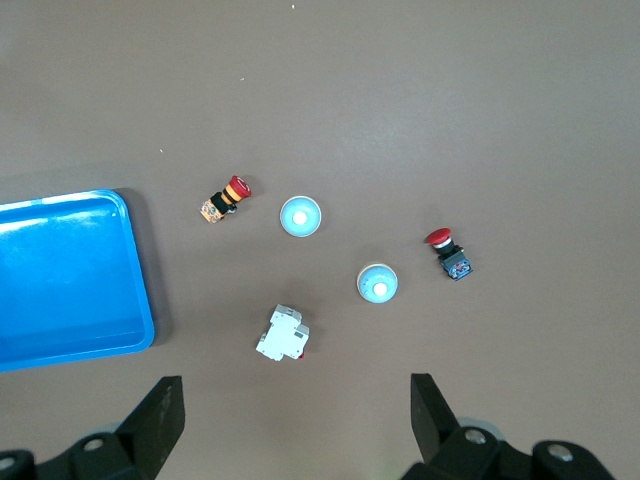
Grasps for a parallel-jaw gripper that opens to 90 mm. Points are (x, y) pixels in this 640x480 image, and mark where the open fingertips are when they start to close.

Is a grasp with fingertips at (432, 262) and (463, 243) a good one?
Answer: Yes

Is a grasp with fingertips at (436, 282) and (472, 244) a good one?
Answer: Yes

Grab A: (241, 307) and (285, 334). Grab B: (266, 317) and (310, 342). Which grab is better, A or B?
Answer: B

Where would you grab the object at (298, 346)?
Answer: [[264, 321], [311, 344]]

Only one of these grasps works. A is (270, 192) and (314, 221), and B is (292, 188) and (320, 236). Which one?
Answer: B

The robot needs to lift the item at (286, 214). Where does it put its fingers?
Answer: [[280, 199], [321, 231]]

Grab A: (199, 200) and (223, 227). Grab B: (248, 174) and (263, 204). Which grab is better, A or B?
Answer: A

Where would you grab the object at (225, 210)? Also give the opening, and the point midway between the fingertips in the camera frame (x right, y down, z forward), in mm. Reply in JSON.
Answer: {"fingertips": [[215, 187], [241, 215]], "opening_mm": 58, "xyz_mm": [-145, -62, 600]}

